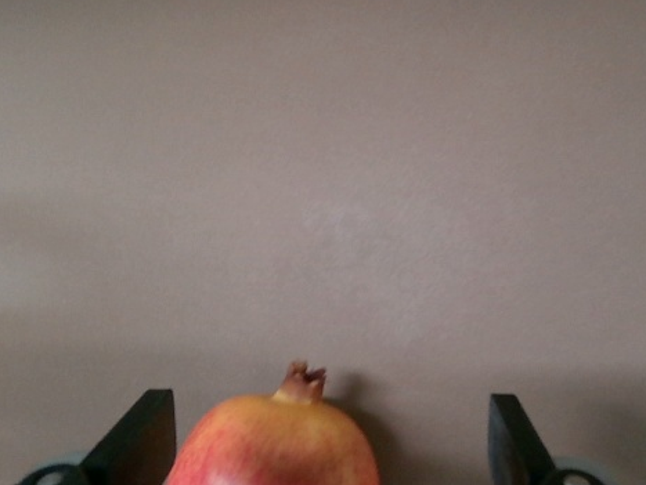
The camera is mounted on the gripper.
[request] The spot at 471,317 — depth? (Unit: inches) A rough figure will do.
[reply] 9 inches
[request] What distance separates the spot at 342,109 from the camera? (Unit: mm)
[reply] 254 millimeters
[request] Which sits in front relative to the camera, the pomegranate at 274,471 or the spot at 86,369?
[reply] the pomegranate at 274,471
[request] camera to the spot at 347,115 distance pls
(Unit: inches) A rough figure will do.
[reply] 10 inches
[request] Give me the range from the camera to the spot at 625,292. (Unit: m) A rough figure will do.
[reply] 0.20 meters
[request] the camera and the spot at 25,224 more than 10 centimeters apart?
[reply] yes
